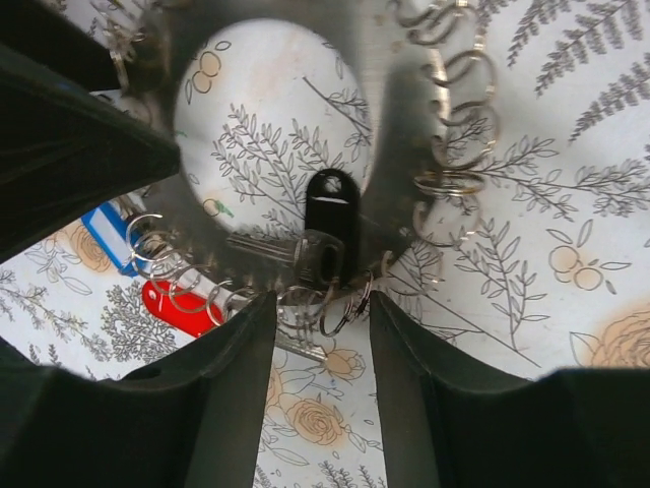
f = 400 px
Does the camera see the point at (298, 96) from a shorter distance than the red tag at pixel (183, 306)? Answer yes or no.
yes
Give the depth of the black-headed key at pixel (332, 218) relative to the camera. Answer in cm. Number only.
15.5
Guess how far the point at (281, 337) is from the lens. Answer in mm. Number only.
186
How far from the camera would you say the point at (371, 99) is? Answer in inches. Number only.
5.5
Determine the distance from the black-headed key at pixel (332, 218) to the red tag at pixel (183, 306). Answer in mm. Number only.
95
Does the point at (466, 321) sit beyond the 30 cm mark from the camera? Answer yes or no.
no
